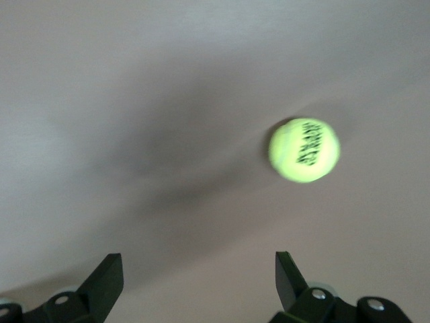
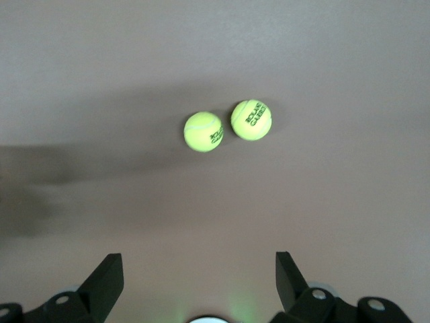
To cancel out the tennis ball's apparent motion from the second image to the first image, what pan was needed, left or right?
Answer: right
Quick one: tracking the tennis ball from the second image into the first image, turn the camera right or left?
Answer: right
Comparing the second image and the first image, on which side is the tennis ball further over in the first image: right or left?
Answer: right
